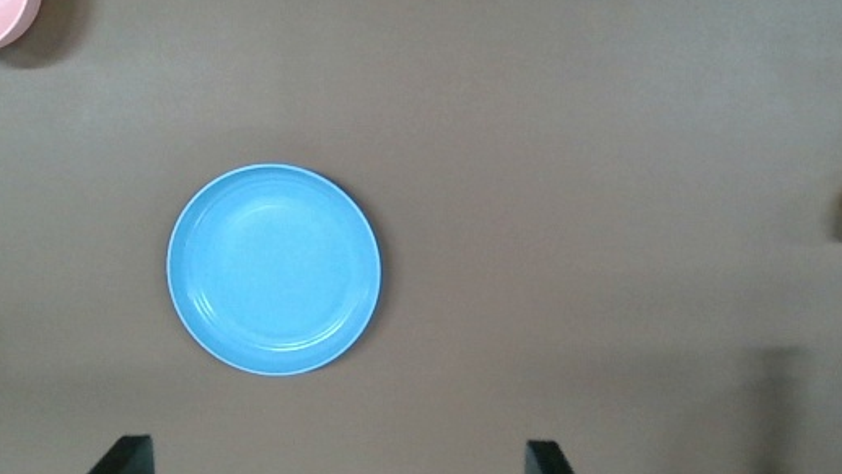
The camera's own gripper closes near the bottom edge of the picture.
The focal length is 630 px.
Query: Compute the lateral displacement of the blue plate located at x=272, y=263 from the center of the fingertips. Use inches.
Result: left by 3.7 in
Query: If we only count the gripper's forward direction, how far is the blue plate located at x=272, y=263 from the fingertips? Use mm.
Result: about 436 mm
